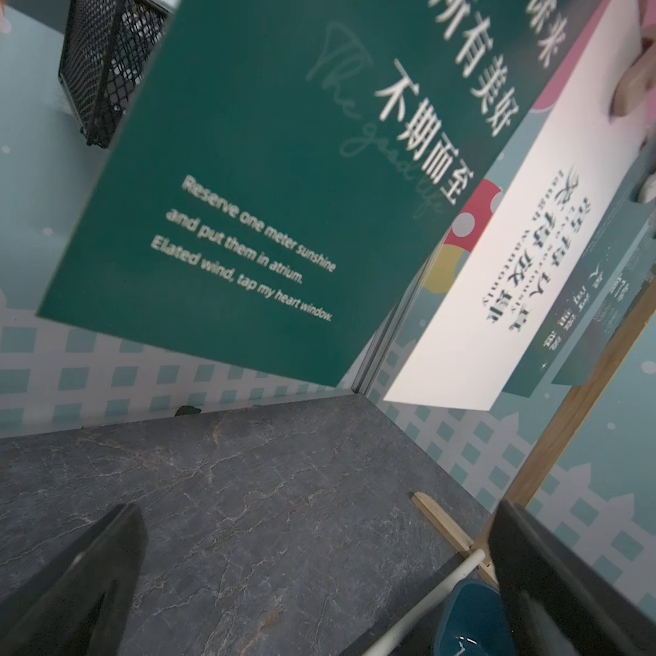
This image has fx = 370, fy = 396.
In the pointing direction, the distance still to close between the jaws and the white card at [458, 367] is 0.079m.
The lateral and vertical move bringing the gripper in line with the green card at [320, 124] is 0.002m to the right and 0.087m up.
Only counting the approach direction, the green card at [320, 124] is forward of the fingertip plane by 0.037m.
Relative to the jaws, the side-to-side position of the white card at [458, 367] is 0.067m to the right.
